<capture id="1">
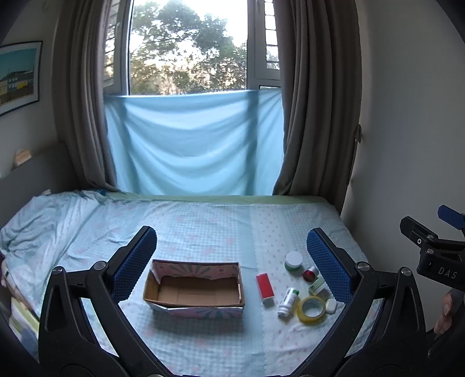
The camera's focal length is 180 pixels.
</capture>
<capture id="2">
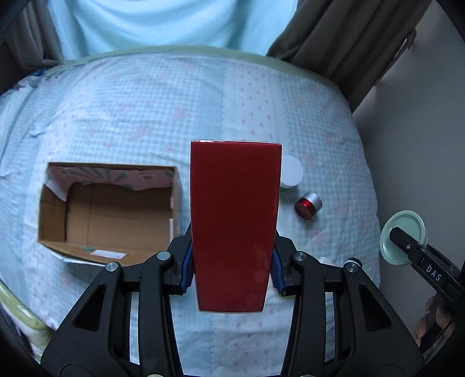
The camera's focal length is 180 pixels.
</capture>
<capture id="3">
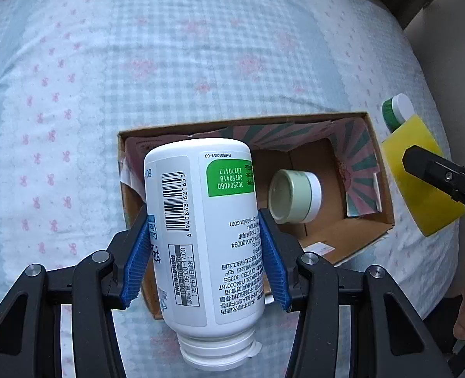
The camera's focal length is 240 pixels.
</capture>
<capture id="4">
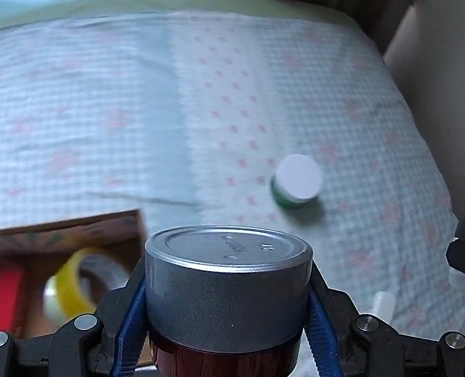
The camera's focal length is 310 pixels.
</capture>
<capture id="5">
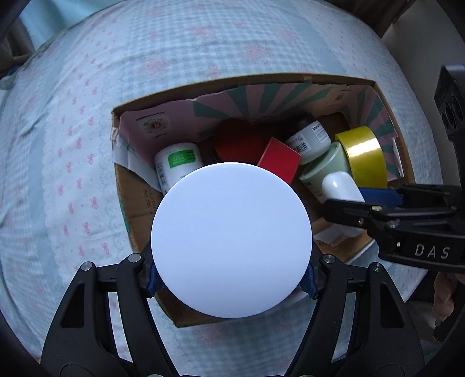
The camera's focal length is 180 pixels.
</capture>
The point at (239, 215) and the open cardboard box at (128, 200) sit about 88 millimetres from each other.
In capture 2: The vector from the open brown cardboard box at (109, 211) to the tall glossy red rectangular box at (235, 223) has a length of 380 millimetres.
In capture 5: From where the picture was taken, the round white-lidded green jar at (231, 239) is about 76 millimetres away.
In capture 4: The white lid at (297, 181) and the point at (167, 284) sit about 397 millimetres from each other.
